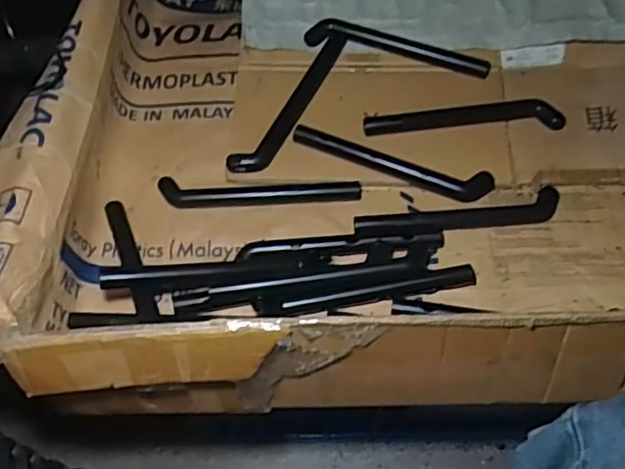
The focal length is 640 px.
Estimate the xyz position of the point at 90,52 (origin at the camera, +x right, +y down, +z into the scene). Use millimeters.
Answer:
(-252, -206, 724)

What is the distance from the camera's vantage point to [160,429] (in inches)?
33.91

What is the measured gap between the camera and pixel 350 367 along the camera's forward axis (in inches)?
23.40

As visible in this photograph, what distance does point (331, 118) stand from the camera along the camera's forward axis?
31.41 inches

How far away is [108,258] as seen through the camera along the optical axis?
73.8 cm

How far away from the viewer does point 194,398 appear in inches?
24.54

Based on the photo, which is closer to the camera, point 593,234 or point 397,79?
point 593,234

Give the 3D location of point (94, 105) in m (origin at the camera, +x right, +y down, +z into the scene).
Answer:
(-0.245, -0.145, 0.715)

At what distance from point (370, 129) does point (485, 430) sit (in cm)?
41.8

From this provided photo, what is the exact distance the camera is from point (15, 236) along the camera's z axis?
0.61m

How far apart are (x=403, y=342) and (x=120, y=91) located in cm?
50.3

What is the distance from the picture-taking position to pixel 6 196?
0.63m

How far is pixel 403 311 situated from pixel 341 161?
0.676ft

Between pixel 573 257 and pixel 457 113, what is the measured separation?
9.01 inches

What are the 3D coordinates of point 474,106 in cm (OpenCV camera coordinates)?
(20.6, -16.3, 81.3)

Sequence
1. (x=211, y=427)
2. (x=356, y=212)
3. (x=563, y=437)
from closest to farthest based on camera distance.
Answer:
(x=563, y=437)
(x=356, y=212)
(x=211, y=427)

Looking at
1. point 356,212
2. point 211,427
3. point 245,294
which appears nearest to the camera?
point 245,294

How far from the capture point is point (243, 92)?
832 mm

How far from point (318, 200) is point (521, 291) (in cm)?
25.5

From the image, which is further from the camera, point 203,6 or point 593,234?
point 203,6

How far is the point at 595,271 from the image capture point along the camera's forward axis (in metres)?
0.71

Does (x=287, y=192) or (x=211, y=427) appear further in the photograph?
(x=211, y=427)

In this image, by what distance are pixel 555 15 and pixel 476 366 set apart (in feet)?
1.63
